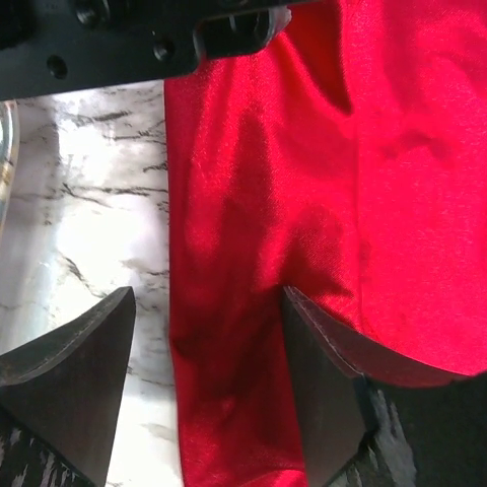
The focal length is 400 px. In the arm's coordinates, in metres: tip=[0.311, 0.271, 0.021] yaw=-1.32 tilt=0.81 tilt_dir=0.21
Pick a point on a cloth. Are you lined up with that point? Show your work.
Cloth: at (357, 164)
Spot straight below the gripper: (207, 297)
Error right in the picture ≈ 0.059 m
Error up in the picture ≈ 0.050 m
Picture right, in the arm's axes = (cos(yaw), sin(yaw)) = (cos(-1.32), sin(-1.32)) = (0.248, -0.969)
Picture up, in the arm's axes = (-sin(yaw), cos(yaw)) = (0.969, 0.248)
Move = error right × picture right + error up × picture up = 0.059 × (0.248, -0.969) + 0.050 × (0.969, 0.248) = (0.063, -0.045) m
New position = tip + move = (0.311, 0.271) + (0.063, -0.045) = (0.374, 0.226) m
Length of the move = √(0.063² + (-0.045)²) = 0.077 m
Lined up (within 0.02 m)? 0.077 ≥ 0.02, so no
